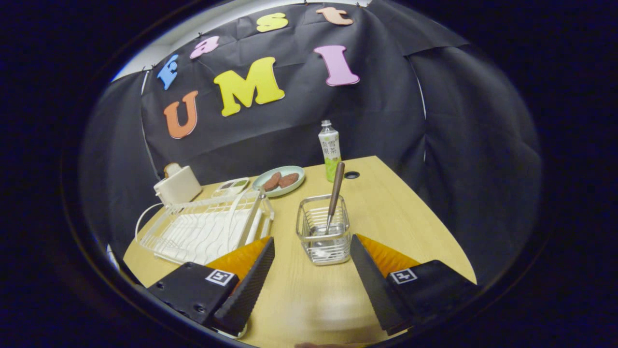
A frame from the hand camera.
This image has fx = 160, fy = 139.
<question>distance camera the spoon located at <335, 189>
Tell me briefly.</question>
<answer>22.8 cm, roughly.</answer>
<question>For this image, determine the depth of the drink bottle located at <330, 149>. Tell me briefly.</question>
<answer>That's 42.6 cm.</answer>
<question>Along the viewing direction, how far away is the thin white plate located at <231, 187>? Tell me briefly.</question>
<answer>Its depth is about 60.0 cm.</answer>
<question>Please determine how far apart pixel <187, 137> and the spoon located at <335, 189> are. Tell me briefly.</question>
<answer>About 93.0 cm apart.</answer>
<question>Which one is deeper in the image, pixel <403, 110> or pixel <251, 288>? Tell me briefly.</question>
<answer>Pixel <403, 110>.</answer>
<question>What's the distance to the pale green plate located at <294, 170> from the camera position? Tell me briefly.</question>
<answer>61.3 cm.</answer>
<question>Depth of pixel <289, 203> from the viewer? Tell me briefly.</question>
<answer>Close to 43.3 cm.</answer>
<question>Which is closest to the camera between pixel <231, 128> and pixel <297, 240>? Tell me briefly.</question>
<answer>Pixel <297, 240> is nearer.</answer>
